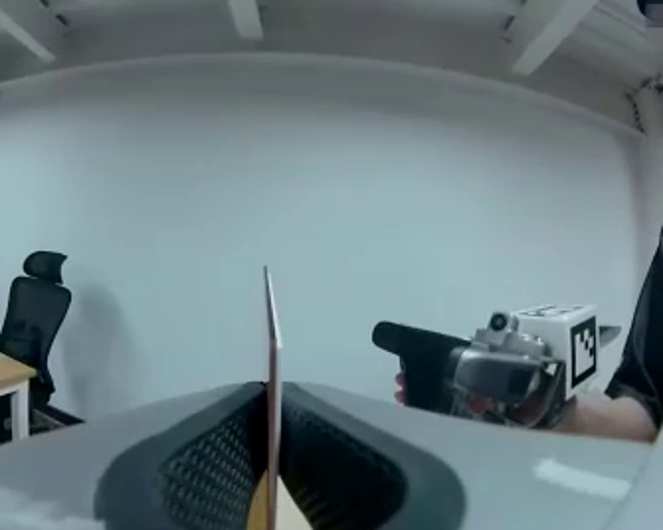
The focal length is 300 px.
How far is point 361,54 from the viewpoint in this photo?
1463 mm

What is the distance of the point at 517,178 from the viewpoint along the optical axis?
1.636 meters

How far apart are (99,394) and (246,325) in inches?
42.39

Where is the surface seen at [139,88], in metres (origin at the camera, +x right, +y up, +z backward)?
(-1.207, 1.160, -1.466)

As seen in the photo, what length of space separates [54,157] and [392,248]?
2.294 m

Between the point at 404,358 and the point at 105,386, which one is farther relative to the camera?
the point at 105,386

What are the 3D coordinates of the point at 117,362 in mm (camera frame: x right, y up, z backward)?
(-1220, -619, -1442)

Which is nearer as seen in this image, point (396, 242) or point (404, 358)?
point (404, 358)

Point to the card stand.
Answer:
[276,400]

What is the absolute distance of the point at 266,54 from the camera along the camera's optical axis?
1.426 metres

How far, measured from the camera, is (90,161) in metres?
1.435

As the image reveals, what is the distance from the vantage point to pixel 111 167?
144.9 centimetres

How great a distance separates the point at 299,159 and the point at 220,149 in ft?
1.496

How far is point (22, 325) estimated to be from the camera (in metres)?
1.056

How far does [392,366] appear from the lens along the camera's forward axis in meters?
1.563

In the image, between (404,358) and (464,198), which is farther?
(464,198)

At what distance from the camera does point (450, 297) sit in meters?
1.592

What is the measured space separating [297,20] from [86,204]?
1760mm
